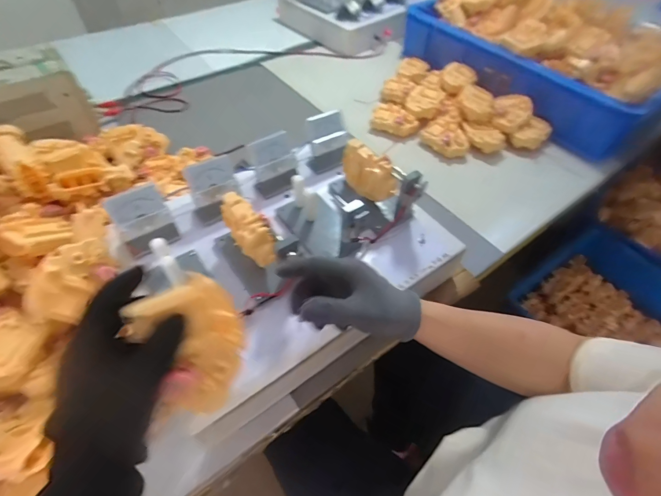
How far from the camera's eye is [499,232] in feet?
2.836

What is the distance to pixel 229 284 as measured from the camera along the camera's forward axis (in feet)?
1.425

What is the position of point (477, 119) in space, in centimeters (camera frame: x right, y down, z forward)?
(30.8, -27.1, 73.7)

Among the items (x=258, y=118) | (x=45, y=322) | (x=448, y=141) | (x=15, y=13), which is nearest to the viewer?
(x=45, y=322)

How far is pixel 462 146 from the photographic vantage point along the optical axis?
0.701 metres

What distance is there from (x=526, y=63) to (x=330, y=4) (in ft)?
1.832

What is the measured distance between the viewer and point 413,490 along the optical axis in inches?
15.39

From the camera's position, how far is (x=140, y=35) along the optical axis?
1.163 metres

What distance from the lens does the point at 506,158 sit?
70.8 centimetres

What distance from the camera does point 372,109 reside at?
2.621 ft

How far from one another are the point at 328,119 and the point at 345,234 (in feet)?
0.705

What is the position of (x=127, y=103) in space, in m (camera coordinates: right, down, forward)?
(-0.477, -0.339, 0.816)

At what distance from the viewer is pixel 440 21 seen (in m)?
0.837

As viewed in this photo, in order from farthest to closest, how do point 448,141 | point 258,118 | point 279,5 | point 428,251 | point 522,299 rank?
point 279,5, point 522,299, point 258,118, point 448,141, point 428,251

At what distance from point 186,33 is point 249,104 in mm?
550

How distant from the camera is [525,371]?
14.06 inches

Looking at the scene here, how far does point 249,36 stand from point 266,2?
118mm

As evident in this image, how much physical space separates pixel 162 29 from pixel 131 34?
0.448ft

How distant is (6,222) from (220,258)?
251 mm

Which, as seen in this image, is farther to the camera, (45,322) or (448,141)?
(448,141)

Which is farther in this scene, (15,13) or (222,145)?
(15,13)

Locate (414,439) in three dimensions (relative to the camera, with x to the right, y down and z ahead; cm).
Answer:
(16.1, 36.9, 67.4)

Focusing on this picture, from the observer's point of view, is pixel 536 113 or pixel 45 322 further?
pixel 536 113
